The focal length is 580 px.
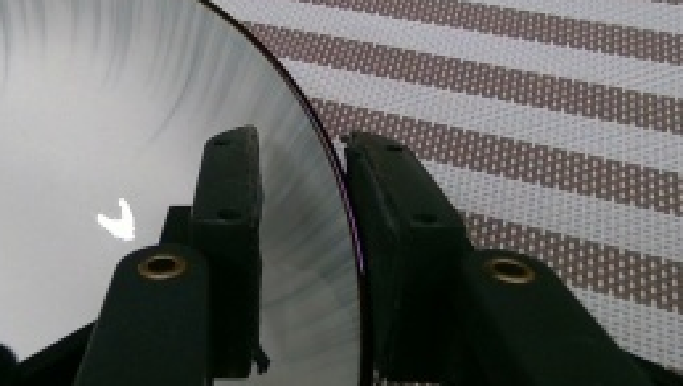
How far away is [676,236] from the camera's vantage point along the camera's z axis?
0.439ft

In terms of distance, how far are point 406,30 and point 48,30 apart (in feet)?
0.31

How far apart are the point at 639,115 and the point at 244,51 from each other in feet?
0.33

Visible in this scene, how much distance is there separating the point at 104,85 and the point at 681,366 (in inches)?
5.09

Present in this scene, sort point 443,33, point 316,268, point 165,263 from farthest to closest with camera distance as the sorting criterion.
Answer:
point 443,33
point 316,268
point 165,263

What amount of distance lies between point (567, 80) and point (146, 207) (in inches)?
4.32

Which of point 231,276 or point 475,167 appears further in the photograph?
point 475,167

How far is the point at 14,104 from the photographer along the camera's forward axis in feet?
0.41

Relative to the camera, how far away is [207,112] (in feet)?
0.37

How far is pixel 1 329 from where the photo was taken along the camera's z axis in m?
0.10

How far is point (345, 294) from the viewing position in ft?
0.29

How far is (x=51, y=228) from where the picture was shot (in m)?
0.11

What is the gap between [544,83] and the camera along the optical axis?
15.4cm

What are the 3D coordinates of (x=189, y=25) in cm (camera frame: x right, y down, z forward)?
(-3.1, -3.4, 11.2)

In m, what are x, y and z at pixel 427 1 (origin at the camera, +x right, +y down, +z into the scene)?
(0.024, -0.055, 0.168)

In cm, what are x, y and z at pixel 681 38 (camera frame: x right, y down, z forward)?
(8.8, -4.1, 16.3)

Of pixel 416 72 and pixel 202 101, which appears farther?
pixel 416 72

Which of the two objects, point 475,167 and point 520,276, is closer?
point 520,276

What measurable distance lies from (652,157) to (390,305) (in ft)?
0.31

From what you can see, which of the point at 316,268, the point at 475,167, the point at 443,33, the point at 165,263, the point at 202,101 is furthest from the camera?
the point at 443,33

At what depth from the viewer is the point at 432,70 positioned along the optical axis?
0.509 feet

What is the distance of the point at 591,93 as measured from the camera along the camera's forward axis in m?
0.15

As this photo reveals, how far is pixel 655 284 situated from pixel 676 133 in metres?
0.04
